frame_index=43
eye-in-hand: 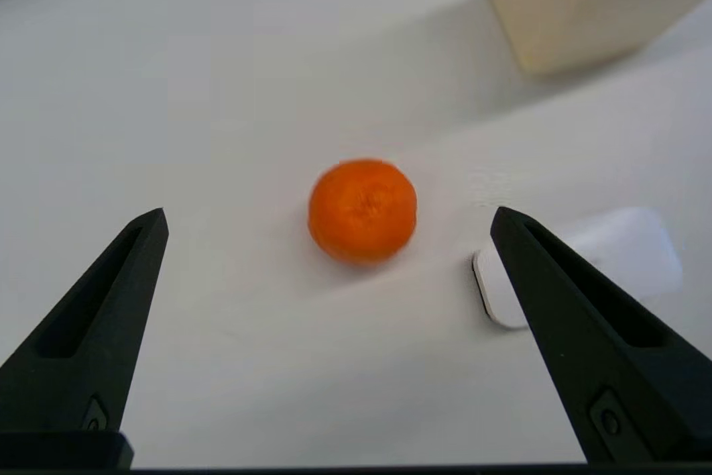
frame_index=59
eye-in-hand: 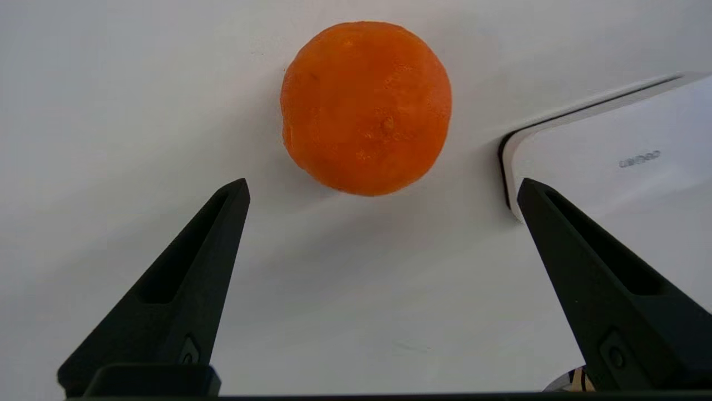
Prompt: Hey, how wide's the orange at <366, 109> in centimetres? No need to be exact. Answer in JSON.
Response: {"estimate_cm": 7}

